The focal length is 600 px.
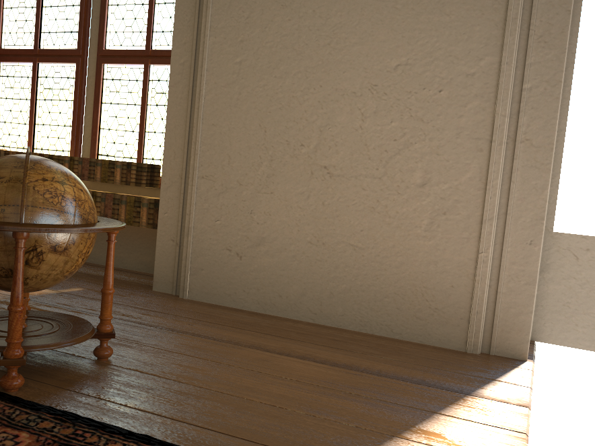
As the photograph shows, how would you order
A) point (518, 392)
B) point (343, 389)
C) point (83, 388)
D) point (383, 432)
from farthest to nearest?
point (518, 392), point (343, 389), point (83, 388), point (383, 432)

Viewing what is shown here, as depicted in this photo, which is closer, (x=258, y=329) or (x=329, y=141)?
(x=258, y=329)

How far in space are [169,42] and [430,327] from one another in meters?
4.90

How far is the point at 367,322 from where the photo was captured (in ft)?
18.9

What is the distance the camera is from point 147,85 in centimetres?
777

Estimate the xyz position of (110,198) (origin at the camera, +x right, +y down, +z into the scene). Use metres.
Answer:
(-2.29, -0.31, 7.34)

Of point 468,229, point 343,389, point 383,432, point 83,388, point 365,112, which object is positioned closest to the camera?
point 383,432

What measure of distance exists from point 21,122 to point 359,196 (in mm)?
5621

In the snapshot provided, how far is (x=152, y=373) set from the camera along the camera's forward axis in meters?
4.05

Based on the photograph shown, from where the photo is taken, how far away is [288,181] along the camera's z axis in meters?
6.04

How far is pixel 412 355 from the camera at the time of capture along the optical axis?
5.11m

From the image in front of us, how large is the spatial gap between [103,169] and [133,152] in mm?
692

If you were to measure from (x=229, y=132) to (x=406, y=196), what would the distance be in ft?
6.55

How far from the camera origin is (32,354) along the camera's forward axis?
420 cm

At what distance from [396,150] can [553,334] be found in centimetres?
251

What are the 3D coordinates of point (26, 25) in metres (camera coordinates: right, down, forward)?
(-3.90, -2.84, 8.64)

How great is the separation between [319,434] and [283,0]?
437 cm

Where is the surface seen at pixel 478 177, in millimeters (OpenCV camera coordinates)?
(1619, -402, 5318)

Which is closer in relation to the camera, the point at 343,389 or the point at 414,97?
the point at 343,389

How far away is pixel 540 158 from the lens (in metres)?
5.20

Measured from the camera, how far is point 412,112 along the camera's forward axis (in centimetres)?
554

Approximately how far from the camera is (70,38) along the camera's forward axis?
833 centimetres

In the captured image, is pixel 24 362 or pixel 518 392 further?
pixel 518 392
